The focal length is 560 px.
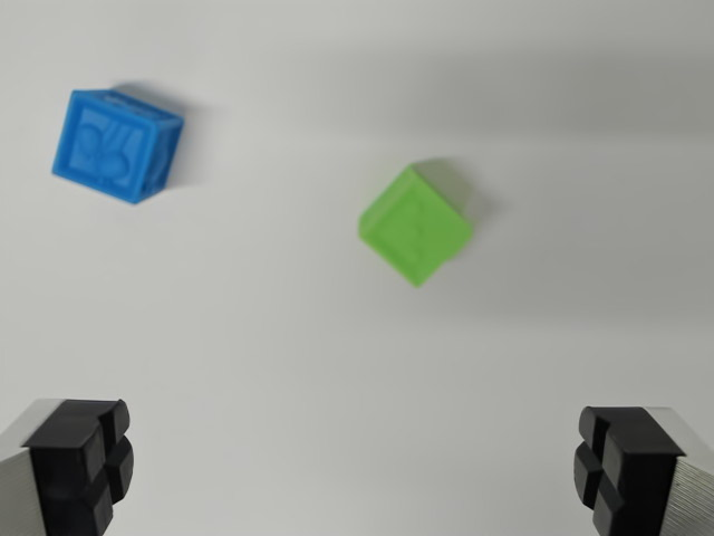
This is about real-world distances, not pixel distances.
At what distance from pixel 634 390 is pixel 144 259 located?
388mm

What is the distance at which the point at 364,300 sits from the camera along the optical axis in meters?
0.43

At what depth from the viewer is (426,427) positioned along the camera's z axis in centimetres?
45.8

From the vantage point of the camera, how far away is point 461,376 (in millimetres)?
444

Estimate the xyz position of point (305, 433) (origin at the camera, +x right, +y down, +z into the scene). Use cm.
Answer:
(-5.0, 13.4, 46.1)

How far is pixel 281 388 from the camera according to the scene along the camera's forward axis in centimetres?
44.9

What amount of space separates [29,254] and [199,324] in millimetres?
132

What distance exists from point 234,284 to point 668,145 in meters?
0.32

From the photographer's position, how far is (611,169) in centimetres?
39.5

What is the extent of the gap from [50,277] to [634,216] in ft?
1.40

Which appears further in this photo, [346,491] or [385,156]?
[346,491]

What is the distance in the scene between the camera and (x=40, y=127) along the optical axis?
0.39m

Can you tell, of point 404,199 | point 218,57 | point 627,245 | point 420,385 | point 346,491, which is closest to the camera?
point 404,199

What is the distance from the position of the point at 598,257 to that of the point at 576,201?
4.6 centimetres

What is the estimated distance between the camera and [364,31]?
0.37 m

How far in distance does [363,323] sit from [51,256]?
0.23 metres

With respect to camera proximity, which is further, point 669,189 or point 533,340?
point 533,340

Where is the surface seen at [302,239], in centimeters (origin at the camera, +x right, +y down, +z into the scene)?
(-4.6, -2.2, 41.3)

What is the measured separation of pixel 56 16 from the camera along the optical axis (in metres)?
0.37

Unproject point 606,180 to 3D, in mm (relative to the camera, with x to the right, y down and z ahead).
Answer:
(168, -63, 397)

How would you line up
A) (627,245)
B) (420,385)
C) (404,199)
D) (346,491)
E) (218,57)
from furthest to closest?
(346,491), (420,385), (627,245), (218,57), (404,199)

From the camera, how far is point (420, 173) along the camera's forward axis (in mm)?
398
